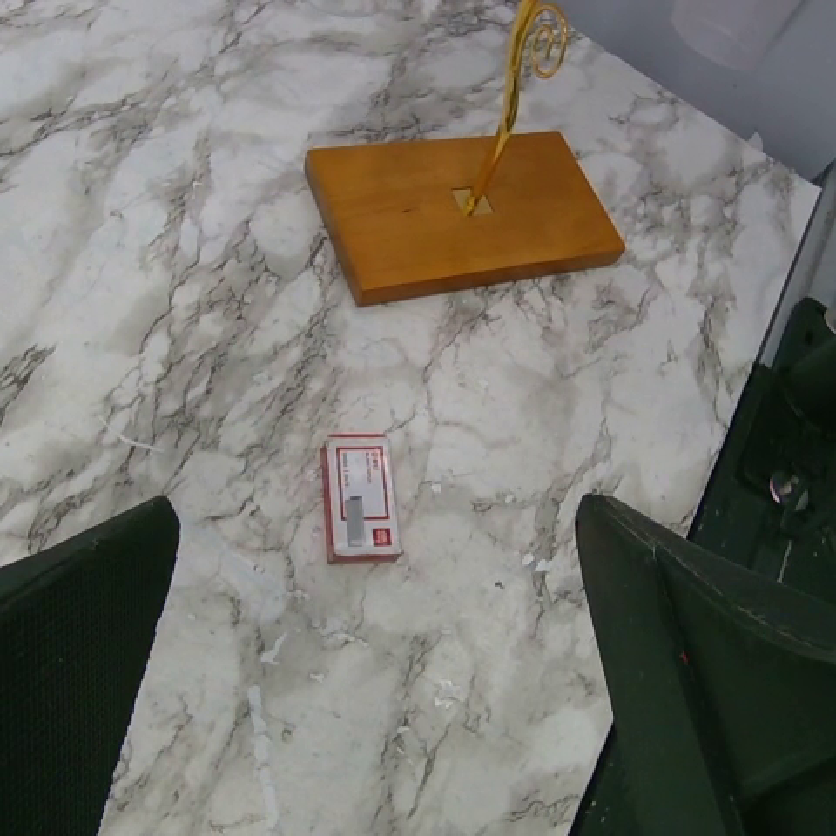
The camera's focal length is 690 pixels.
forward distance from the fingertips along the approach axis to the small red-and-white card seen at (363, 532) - 4.4 inches
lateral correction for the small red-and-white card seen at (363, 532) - left
